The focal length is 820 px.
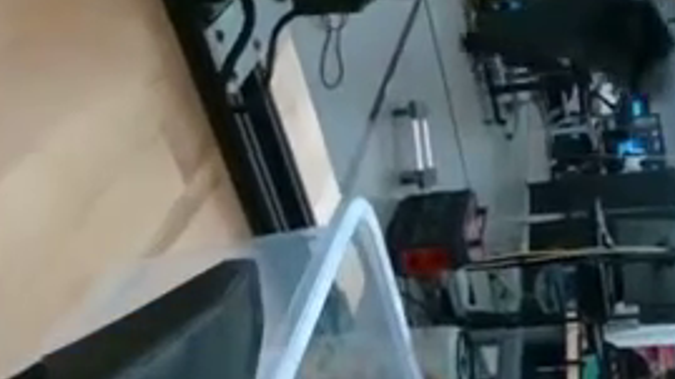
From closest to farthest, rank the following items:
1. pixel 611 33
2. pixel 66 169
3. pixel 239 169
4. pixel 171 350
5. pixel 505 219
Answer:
pixel 171 350, pixel 611 33, pixel 66 169, pixel 239 169, pixel 505 219

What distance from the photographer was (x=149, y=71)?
1.736 ft

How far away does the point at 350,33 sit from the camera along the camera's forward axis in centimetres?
351.6

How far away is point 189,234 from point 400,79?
3547 mm

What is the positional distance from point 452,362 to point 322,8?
0.259m

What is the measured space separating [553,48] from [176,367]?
31.6 centimetres

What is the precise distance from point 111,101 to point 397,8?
377.0 cm

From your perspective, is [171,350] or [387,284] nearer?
[171,350]

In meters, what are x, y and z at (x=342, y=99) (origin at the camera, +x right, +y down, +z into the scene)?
(0.030, -0.376, 3.375)

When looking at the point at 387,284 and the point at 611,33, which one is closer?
the point at 611,33

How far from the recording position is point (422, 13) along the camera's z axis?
4.372 m

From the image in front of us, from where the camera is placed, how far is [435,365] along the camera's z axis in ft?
1.856

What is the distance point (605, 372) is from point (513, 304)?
1.828 ft

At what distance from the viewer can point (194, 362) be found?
0.087 metres

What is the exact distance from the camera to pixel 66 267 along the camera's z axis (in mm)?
437

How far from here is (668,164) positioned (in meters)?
4.279

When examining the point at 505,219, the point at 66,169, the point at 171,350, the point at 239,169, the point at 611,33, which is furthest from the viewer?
the point at 505,219

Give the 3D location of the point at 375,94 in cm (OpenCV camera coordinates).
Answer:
(18.1, -43.9, 372.0)

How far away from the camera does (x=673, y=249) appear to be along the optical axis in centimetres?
371.6

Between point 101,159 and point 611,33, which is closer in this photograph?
point 611,33

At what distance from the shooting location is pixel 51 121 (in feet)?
1.437

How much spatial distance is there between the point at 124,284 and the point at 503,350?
3276 mm

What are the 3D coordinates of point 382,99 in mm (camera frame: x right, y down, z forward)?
(221, -427, 3813)
